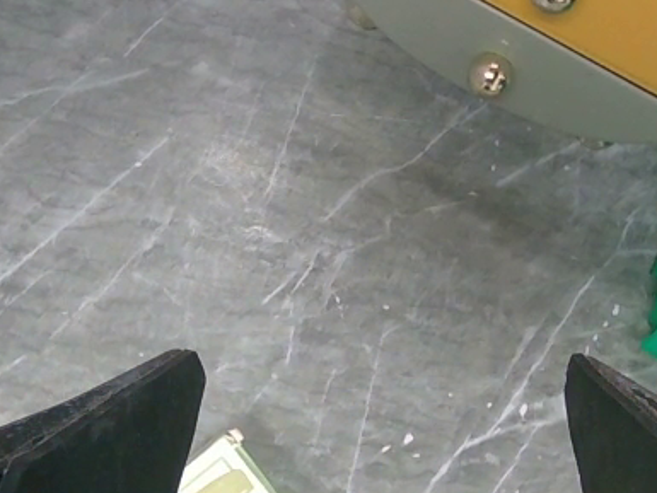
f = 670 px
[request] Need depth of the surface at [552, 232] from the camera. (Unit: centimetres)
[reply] Maybe 38.3 cm.
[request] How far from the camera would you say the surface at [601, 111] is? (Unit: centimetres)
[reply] Somewhere near 32.7 cm.
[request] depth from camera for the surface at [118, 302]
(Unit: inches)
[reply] Estimated at 14.0 in.
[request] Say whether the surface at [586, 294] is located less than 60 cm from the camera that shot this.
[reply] yep
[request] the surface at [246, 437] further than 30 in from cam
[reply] nope
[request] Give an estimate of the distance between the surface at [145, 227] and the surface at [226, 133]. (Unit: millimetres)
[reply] I'd say 67 mm.
